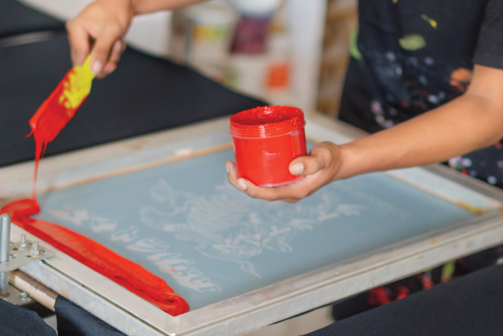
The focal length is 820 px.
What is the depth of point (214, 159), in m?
1.323
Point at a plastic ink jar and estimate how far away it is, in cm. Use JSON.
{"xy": [268, 144], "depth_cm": 96.1}
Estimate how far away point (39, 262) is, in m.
0.964
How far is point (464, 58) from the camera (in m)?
1.245
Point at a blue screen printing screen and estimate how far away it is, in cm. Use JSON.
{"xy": [241, 225], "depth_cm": 112.5}
